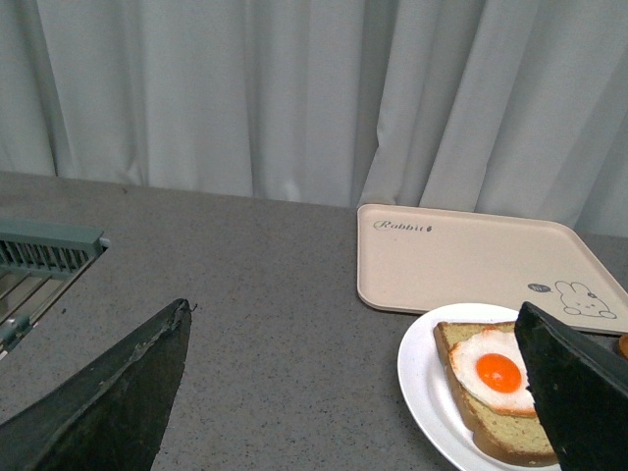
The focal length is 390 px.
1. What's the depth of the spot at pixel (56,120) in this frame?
71.5 centimeters
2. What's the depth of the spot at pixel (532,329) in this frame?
9.1 centimeters
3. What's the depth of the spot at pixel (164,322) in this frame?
8.6 centimeters
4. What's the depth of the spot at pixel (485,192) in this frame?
68.4 centimeters
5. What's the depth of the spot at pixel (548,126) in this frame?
59.7 centimeters
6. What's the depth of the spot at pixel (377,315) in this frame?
49.0 centimeters
